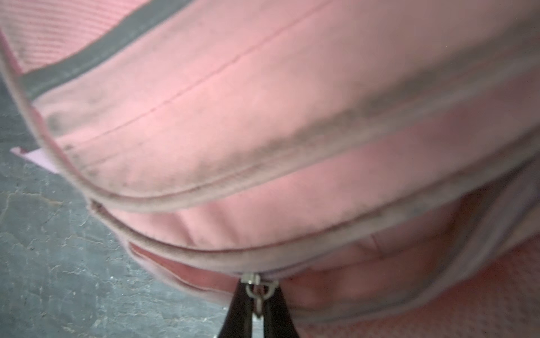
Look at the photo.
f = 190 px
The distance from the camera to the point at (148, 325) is 0.18 m.
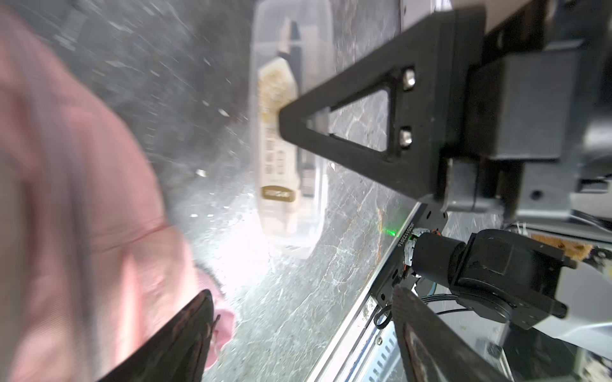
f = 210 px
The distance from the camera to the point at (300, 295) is 0.23 m.
